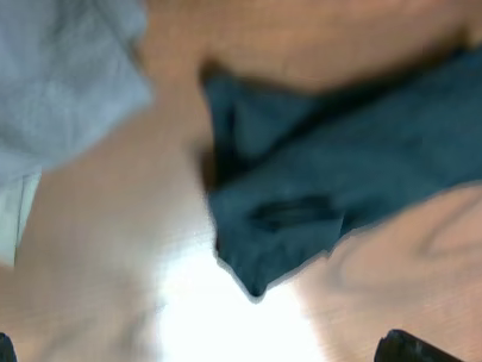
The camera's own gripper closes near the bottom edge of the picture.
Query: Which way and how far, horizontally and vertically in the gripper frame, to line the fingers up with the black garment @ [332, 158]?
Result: Right by 4.2 inches, down by 0.9 inches.
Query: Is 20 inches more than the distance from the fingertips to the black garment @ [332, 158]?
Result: Yep.
